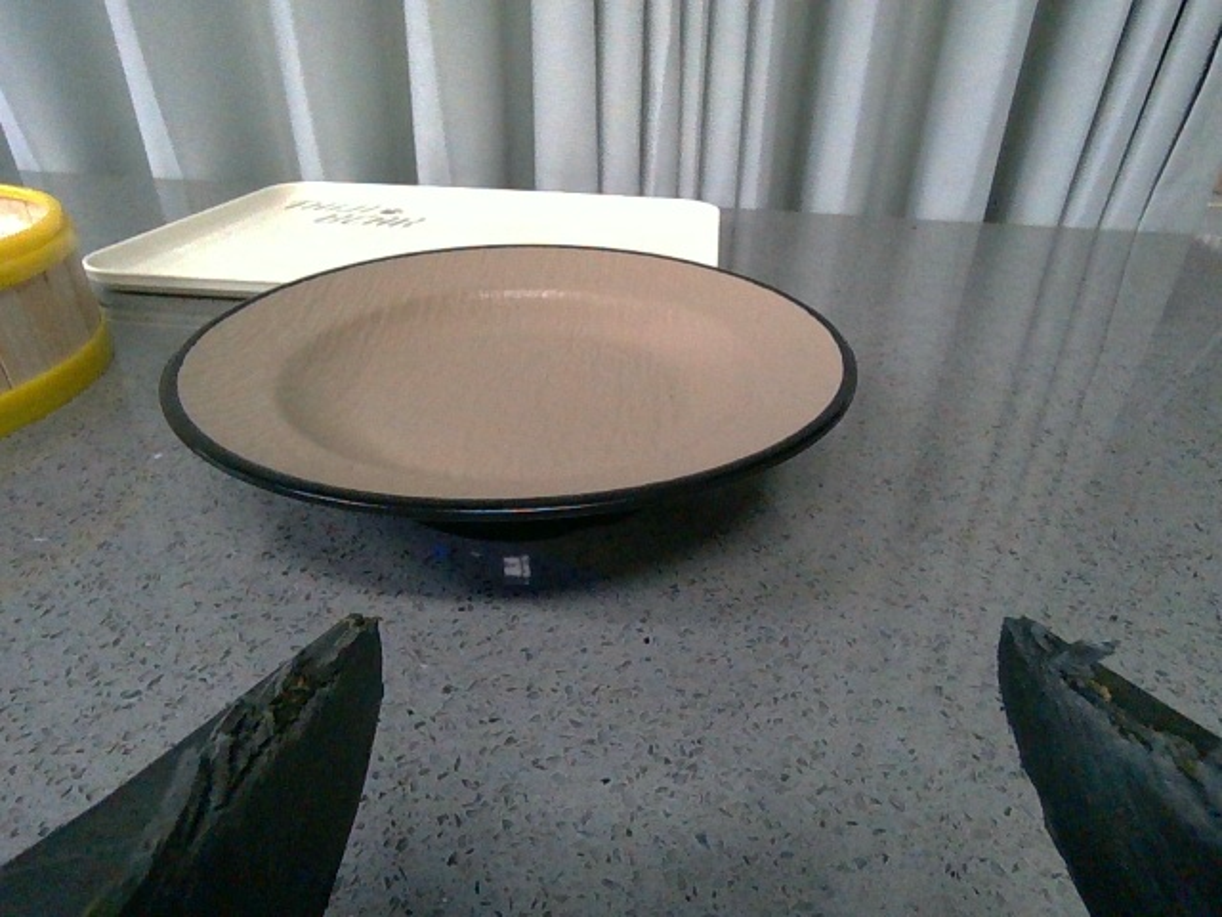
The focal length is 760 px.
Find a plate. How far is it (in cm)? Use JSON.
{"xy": [503, 383], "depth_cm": 29.9}
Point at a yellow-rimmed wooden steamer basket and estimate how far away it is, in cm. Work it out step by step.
Position in the image: (52, 325)
Edge pixels: (56, 201), (56, 407)
Apparent size = 407 - 201 = 206 px
True size: about 9.1 cm
Distance from the camera = focal length * true size / apparent size = 760 * 9.1 / 206 = 33.6 cm
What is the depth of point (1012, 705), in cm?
9.8
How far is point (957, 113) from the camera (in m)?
0.632
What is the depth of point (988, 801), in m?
0.165
